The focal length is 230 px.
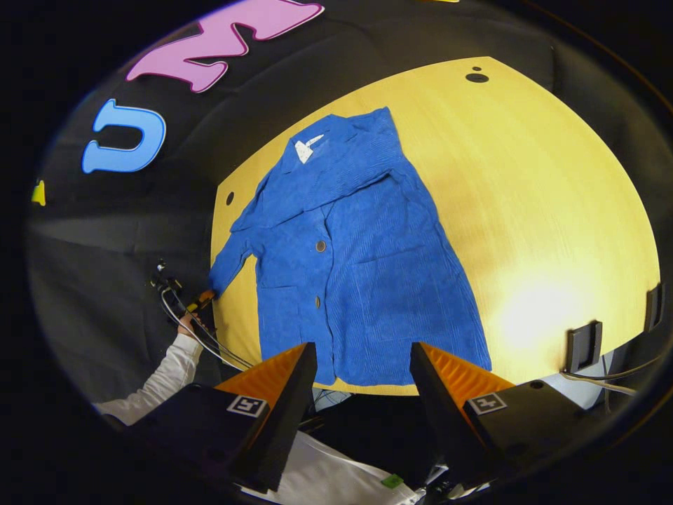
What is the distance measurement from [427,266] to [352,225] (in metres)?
0.151

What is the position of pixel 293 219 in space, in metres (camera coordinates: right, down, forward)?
(-0.095, -0.082, 0.485)

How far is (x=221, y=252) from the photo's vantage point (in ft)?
2.318

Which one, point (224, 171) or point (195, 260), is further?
point (195, 260)

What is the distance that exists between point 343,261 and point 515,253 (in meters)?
0.265

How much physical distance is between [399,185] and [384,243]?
108mm

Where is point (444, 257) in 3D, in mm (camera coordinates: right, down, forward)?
(146, 8, 281)

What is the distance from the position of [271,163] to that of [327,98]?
273 mm

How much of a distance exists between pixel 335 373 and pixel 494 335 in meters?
0.269

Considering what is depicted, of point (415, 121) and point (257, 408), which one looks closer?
point (257, 408)

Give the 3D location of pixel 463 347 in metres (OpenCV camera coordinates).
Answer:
(0.169, 0.145, 0.242)

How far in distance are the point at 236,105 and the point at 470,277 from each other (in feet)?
2.199

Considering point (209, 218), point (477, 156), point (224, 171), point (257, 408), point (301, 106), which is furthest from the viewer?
point (209, 218)

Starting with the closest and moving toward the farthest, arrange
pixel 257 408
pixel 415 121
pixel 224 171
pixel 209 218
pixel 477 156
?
pixel 257 408 < pixel 477 156 < pixel 415 121 < pixel 224 171 < pixel 209 218

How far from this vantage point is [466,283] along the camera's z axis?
260 mm

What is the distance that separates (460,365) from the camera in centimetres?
9.4

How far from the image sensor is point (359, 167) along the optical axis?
0.372 m

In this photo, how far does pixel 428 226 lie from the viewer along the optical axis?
0.970 feet

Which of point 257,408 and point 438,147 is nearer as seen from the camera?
point 257,408

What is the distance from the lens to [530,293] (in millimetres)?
206

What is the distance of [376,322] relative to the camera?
32.6cm

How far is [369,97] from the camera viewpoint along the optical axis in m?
0.432

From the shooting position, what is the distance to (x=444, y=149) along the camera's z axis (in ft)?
1.014
